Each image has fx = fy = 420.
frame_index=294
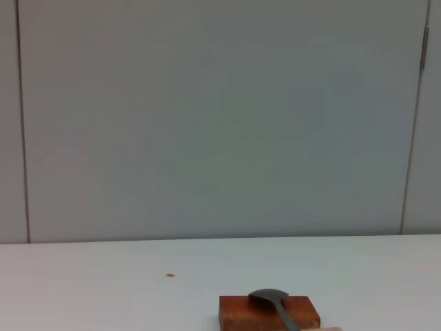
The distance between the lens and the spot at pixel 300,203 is 0.458 m.
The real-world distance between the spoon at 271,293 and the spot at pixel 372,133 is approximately 0.253 m.
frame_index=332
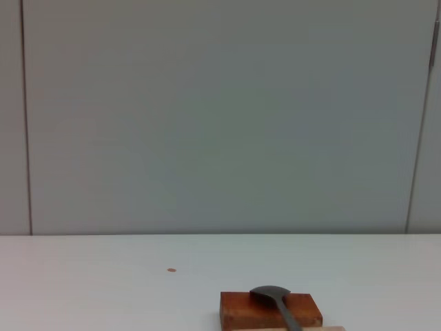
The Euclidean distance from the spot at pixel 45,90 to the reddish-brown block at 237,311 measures 0.268 m.
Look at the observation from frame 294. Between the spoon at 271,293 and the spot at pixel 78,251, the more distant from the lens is the spot at pixel 78,251.
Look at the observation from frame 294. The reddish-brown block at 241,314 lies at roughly 0.261 m from the camera.
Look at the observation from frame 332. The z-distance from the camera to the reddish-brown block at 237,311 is 0.256 m.
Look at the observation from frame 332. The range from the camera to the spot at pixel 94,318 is 0.277 m.
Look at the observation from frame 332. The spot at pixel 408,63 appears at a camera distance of 0.435 m.
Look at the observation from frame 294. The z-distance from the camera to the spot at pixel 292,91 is 0.430 m.
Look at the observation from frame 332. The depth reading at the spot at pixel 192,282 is 0.331 m.
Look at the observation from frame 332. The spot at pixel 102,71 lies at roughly 0.393 m from the camera.
